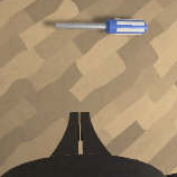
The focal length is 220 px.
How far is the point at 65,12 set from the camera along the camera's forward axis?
201 millimetres

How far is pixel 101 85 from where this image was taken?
21.6 cm

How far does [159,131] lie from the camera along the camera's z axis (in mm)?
237

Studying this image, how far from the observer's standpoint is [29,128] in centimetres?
20.5

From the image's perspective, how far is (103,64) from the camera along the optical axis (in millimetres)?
215

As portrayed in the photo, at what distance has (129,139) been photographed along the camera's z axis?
22.9 cm

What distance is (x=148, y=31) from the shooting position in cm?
22.3
